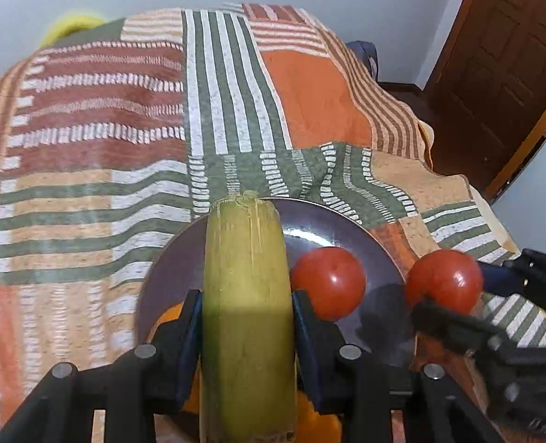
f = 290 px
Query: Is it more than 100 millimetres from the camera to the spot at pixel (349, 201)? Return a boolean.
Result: true
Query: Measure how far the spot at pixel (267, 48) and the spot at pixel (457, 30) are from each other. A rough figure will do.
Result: 1891 millimetres
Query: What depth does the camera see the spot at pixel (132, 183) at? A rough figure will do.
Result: 233 millimetres
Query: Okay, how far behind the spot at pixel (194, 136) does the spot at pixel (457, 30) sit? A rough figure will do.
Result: 1020 millimetres
